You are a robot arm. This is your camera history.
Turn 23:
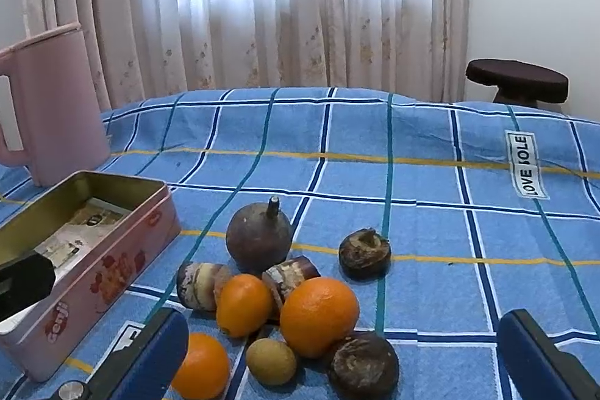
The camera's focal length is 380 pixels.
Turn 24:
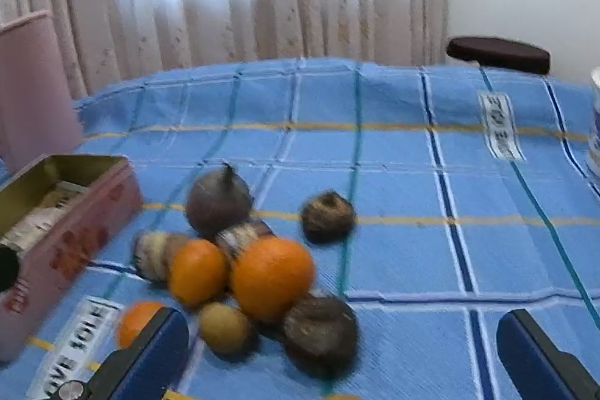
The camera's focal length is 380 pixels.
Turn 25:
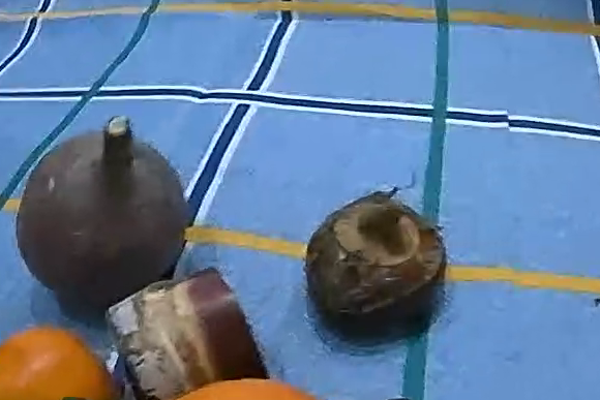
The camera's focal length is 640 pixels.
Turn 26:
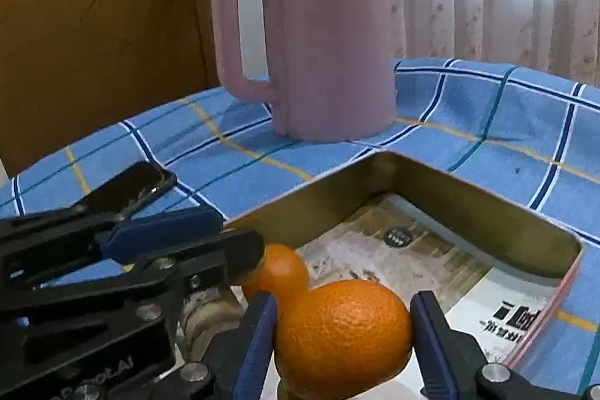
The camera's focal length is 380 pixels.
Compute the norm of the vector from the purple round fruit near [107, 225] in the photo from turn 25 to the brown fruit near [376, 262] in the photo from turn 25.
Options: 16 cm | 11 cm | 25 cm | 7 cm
7 cm
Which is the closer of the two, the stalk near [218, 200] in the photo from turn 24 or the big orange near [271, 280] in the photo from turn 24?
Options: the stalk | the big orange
the big orange
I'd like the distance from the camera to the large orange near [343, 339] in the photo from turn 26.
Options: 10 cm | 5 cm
10 cm
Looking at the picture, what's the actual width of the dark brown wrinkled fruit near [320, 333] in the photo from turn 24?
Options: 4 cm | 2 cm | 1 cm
4 cm
